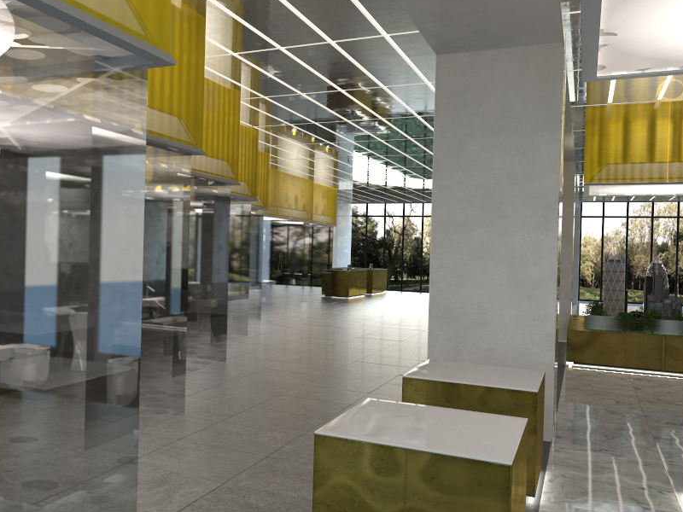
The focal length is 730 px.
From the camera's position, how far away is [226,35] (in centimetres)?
1164

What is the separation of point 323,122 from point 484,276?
9922 mm

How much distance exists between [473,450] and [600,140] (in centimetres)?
1437

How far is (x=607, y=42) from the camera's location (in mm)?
6395

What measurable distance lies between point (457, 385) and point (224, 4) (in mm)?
5942

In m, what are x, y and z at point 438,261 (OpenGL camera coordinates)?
(1.32, -0.08, -11.29)

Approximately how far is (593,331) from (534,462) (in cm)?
1135

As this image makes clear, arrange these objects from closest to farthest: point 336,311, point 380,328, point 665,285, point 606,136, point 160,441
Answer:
point 160,441 < point 606,136 < point 665,285 < point 380,328 < point 336,311

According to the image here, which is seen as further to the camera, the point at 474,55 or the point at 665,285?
the point at 665,285

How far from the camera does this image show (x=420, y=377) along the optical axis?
825 centimetres

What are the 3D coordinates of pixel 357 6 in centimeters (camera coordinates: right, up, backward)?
(20, 350, -1062)

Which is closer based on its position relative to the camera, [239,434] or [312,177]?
[239,434]

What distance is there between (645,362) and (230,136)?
1040cm

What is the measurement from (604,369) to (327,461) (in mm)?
14377

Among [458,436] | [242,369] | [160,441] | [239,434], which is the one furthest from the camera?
[242,369]

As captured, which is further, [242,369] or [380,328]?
[380,328]

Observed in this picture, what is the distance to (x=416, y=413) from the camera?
6361 mm

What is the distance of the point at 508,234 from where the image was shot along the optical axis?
11045 mm

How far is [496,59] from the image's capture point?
1110cm

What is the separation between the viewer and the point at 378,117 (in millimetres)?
19336

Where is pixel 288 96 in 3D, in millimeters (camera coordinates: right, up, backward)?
(-1166, 3550, -16424)

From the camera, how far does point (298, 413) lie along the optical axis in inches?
444

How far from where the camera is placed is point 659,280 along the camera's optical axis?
71.1 ft
